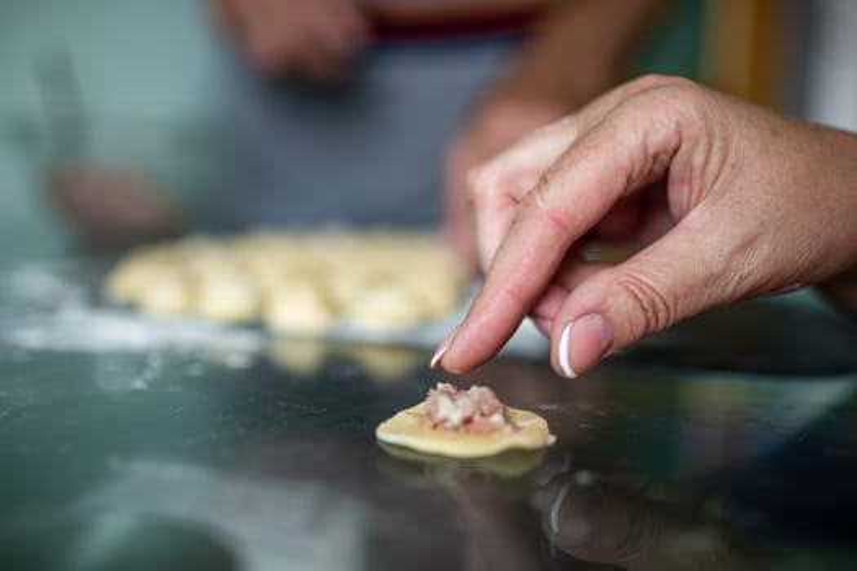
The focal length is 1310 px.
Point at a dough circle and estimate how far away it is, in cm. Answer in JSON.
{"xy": [464, 441], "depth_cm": 31.6}
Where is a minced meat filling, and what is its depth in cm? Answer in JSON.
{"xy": [466, 410], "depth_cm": 32.4}
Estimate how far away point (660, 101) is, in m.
0.320
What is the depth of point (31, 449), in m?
0.314
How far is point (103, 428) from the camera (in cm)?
33.1
